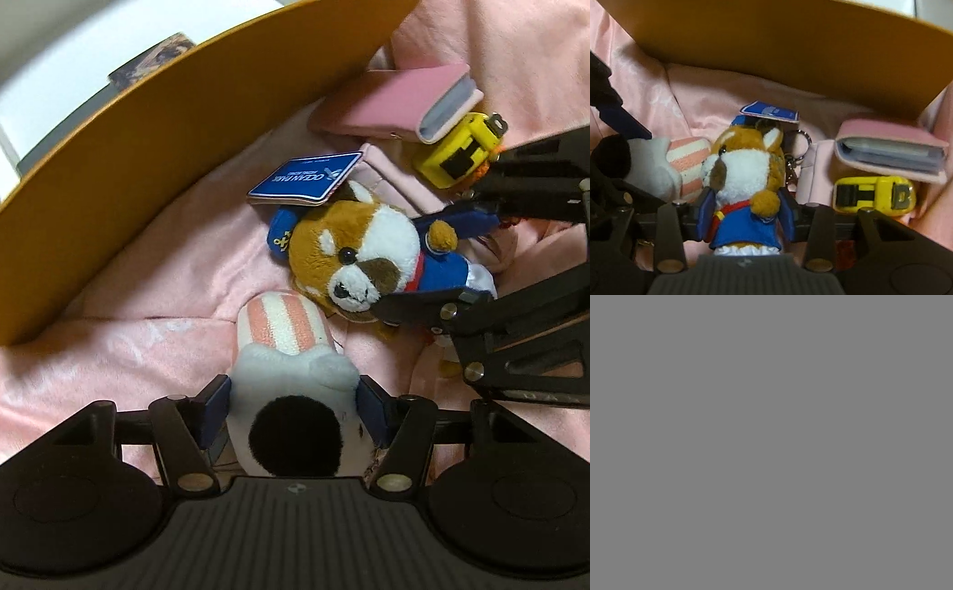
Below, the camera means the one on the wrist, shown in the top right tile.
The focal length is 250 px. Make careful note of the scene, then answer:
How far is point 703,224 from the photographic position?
3.85 inches

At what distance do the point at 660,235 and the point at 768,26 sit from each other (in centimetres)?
14.3

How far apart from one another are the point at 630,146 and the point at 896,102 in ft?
0.693

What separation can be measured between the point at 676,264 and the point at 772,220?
70 mm

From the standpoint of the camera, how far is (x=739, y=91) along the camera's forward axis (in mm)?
224

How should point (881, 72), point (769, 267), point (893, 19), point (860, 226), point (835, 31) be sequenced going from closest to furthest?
point (769, 267), point (860, 226), point (893, 19), point (835, 31), point (881, 72)

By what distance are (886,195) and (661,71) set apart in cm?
24.2

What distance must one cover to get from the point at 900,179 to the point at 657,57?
0.870 feet

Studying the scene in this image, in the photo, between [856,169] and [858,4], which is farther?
[856,169]

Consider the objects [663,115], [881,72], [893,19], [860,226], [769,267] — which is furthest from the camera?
[663,115]

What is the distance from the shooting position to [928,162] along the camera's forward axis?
0.408ft

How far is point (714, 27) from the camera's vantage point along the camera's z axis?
0.175 metres

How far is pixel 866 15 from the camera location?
118 mm

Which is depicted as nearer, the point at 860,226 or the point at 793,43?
the point at 860,226

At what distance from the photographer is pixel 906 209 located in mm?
113

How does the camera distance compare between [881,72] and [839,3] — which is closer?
[839,3]

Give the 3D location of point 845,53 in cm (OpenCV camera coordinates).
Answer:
(5.1, -6.2, 15.7)

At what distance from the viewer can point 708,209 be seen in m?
0.112

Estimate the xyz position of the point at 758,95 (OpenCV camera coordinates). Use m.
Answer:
(-0.011, -0.046, 0.224)

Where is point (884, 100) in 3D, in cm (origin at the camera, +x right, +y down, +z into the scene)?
(9.5, -3.8, 19.4)

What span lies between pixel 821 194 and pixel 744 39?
12.6cm

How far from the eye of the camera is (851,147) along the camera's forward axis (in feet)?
0.453

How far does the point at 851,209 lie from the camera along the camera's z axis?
13.1 cm
